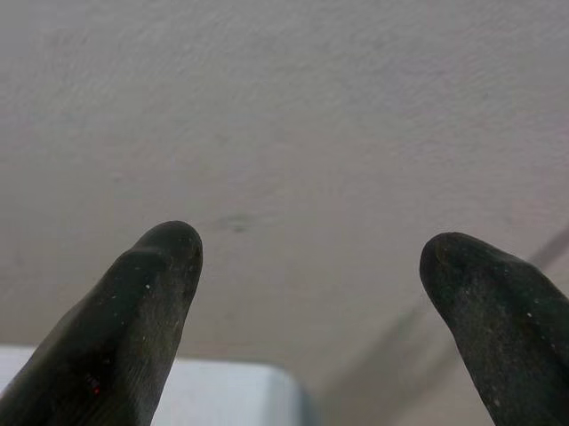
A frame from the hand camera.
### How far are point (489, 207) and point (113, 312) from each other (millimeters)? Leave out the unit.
257

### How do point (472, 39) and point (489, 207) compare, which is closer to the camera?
point (472, 39)

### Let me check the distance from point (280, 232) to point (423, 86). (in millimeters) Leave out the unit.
142

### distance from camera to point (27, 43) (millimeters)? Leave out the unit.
200

